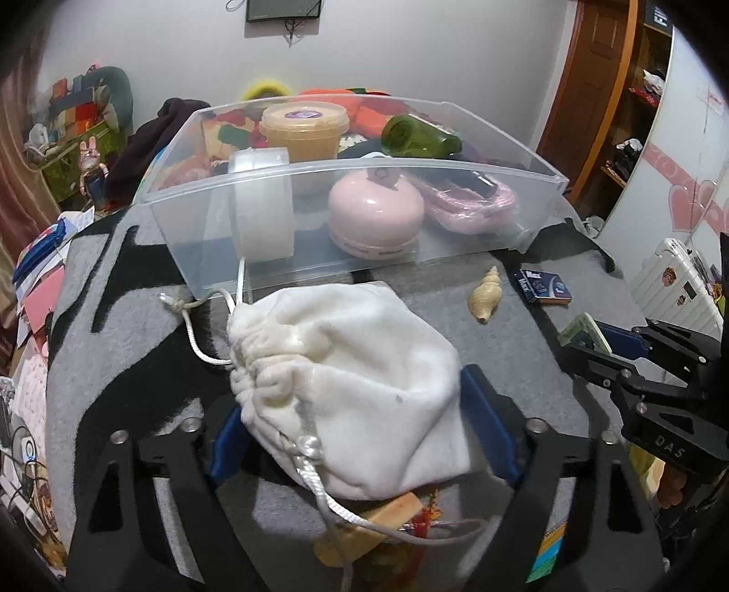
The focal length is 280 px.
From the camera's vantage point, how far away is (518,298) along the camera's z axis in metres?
0.173

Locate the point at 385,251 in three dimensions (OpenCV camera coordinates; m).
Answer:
(0.012, -0.025, 0.163)

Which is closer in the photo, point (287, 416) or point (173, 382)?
point (287, 416)

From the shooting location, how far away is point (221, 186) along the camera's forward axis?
92 mm

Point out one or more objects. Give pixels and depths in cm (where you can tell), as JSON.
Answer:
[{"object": "clear plastic bin", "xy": [346, 214]}, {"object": "white drawstring pouch", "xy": [346, 387], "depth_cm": 7.4}, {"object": "pink round gadget", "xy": [376, 214], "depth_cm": 13.5}, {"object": "green glass bottle", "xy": [419, 136]}]

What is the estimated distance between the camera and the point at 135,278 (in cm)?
14.0

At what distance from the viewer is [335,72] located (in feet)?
4.164

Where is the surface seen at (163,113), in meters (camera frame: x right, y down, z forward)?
(-0.639, -0.573, 0.573)

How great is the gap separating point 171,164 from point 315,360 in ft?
0.423

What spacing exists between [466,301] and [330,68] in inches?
68.24

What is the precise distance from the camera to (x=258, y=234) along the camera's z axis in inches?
4.73

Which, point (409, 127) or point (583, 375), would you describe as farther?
point (409, 127)

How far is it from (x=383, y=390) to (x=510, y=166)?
21.5 centimetres

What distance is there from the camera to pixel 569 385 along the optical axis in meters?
0.132

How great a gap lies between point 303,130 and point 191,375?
0.540 ft

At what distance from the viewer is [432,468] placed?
0.081 metres

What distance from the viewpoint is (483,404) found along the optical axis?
83 millimetres

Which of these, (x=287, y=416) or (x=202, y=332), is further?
(x=202, y=332)
